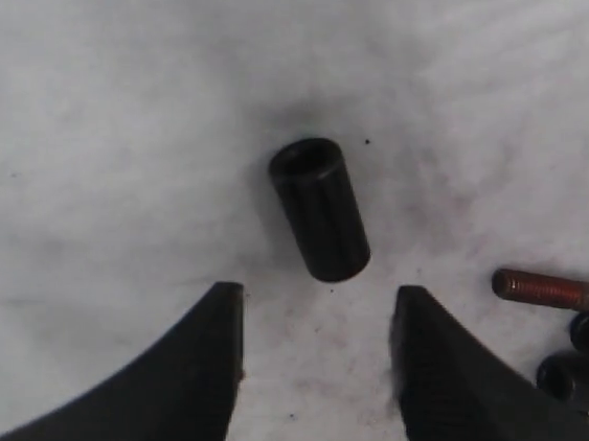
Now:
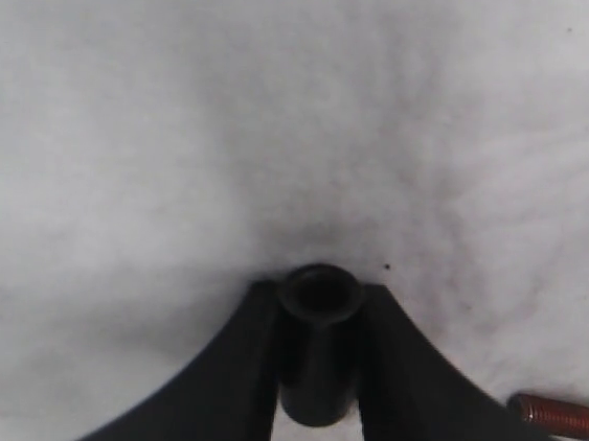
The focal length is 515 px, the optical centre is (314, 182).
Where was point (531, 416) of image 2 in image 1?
[514, 287]
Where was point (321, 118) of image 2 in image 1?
out of view
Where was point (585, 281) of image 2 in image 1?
[552, 150]
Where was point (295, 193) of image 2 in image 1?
[277, 68]
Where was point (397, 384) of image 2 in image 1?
on the gripper
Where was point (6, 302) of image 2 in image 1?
[27, 186]
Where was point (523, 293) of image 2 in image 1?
[496, 163]
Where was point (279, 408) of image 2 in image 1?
[282, 289]
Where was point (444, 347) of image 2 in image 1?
[427, 222]
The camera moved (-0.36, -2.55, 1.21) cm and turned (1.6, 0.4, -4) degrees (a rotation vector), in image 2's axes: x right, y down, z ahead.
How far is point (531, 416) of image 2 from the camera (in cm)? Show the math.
Match in image 1: (514, 287)
Lens distortion: small
Without the rotation = (514, 287) rotated by (-1.6, -0.4, 4) degrees = (503, 315)
Disparity in y = 315 - 416 = -101 px
Pixels from centre = 315 - 182 = 133 px
Depth = (focal length × move down - pixels from centre × move ahead) / disparity = (515 × (-2.55) - 133 × 1.21) / (-101) = (-1313.25 - 160.93) / (-101) = -1474.18 / (-101) = 14.6 cm
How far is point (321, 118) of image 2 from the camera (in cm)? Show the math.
Match in image 1: out of view, so can't triangulate
Depth by eye ≈ 9.9 cm
